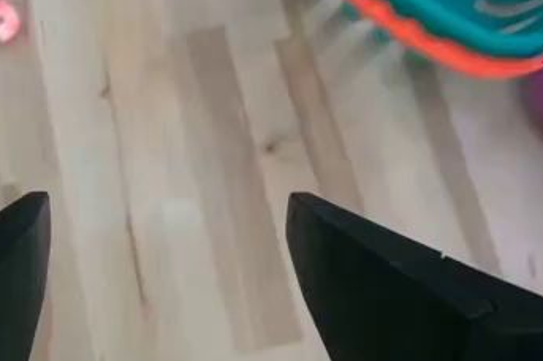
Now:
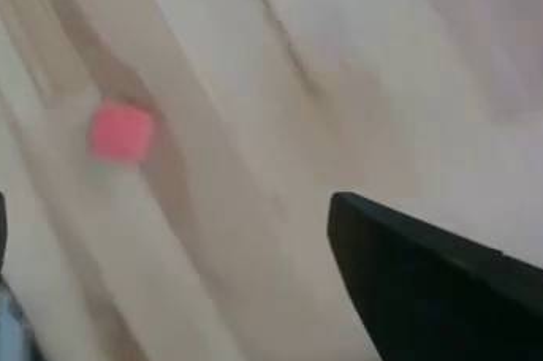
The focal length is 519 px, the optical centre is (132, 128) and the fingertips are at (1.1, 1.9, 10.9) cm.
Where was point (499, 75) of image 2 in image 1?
[243, 324]
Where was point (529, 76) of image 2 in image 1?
[256, 330]
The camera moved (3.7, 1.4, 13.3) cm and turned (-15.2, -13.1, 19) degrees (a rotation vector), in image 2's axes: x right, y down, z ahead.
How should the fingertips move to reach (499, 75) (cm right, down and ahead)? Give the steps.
Match in image 1: (243, 324)
Lens distortion: small
Without the rotation = (243, 324) rotated by (15.2, 13.1, -19) degrees = (403, 123)
Disparity in x = 403 - 499 = -96 px
Pixels from centre = 403 - 132 = 271 px
Depth = (focal length * move right - pixels from centre * move ahead) / disparity = (519 * 3.7 - 271 * 13.3) / (-96) = (1920.3 - 3604.3) / (-96) = -1684 / (-96) = 17.5 cm
Right of the camera ≈ 12.6 cm
Down from the camera ≈ -1.8 cm
From the fingertips = (right, down, depth) - fingertips = (12.6, -1.8, 17.5) - (1.1, 1.9, 10.9) = (11.5, -3.7, 6.6) cm
Between the fingers? no
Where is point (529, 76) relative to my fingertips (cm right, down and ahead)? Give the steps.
Match in image 1: (256, 330)
Lens distortion: small
Without the rotation = (256, 330) rotated by (15.2, 13.1, -19) degrees = (419, 124)
Disparity in x = 419 - 529 = -110 px
Pixels from centre = 419 - 132 = 287 px
Depth = (focal length * move right - pixels from centre * move ahead) / disparity = (519 * 3.7 - 287 * 13.3) / (-110) = (1920.3 - 3817.1) / (-110) = -1896.8 / (-110) = 17.2 cm
Right of the camera ≈ 13.4 cm
Down from the camera ≈ -1.8 cm
From the fingertips = (right, down, depth) - fingertips = (13.4, -1.8, 17.2) - (1.1, 1.9, 10.9) = (12.3, -3.7, 6.3) cm
Between the fingers? no
